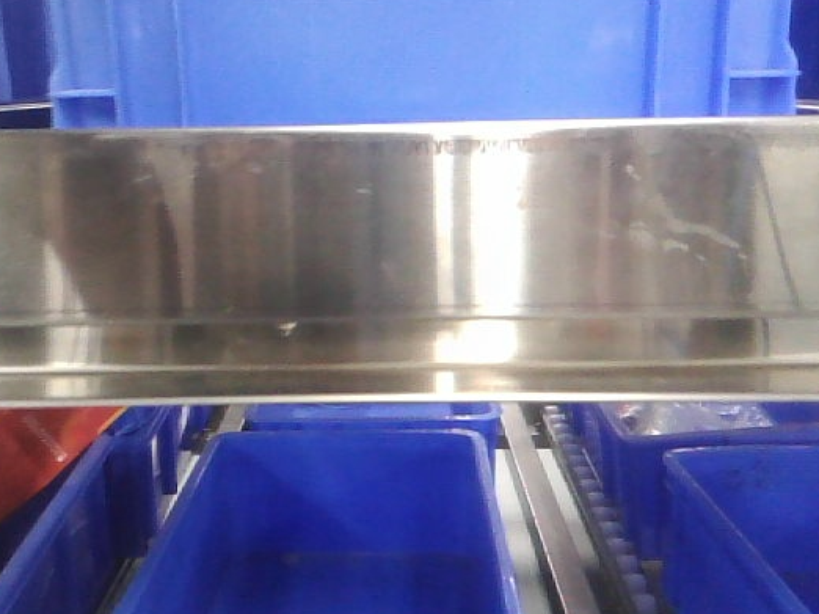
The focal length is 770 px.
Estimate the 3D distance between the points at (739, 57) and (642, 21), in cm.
4.4
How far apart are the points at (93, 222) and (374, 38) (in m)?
0.137
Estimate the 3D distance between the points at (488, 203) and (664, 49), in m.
0.116
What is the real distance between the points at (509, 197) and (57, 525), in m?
0.619
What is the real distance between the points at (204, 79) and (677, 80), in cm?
19.9
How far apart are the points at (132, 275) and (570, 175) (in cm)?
16.0
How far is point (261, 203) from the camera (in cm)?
27.4
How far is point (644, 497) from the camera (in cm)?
94.2
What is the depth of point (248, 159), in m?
0.269
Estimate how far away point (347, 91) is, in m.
0.327
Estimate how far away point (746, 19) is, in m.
0.318
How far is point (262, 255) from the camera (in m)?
0.278
